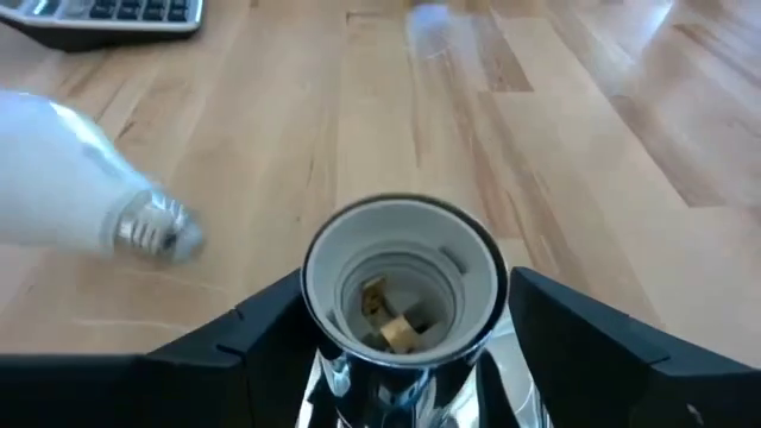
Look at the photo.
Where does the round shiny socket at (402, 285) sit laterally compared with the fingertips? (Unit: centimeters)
Left by 0.5 cm.
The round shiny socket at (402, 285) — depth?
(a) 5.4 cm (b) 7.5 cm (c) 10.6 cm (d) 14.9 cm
c
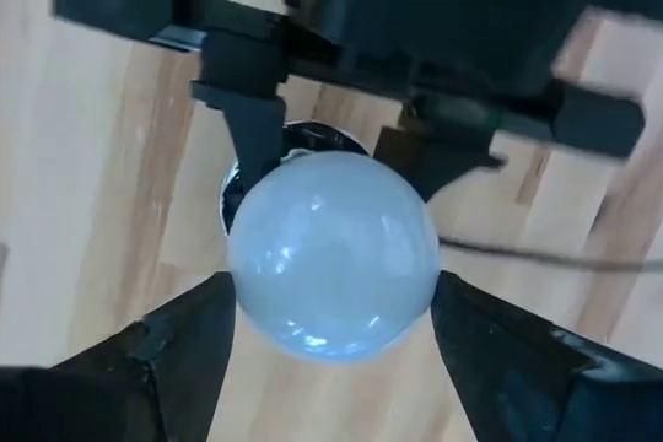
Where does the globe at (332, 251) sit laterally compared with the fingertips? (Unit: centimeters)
Left by 0.2 cm.
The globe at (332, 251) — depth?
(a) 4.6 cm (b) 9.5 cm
b
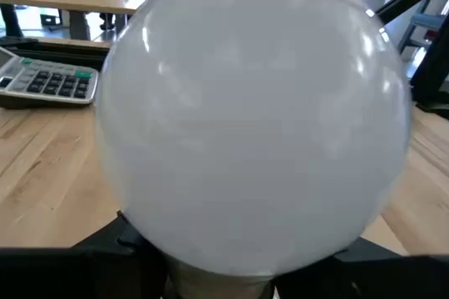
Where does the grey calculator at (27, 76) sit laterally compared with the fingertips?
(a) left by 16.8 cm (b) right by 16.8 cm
a
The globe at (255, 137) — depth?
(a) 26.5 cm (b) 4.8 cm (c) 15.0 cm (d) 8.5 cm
b
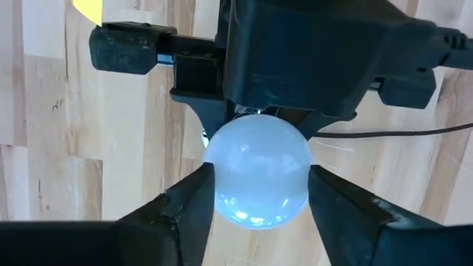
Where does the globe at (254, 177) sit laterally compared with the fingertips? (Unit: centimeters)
Left by 0.4 cm.
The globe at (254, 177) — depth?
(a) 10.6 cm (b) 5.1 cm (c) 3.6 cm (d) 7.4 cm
a
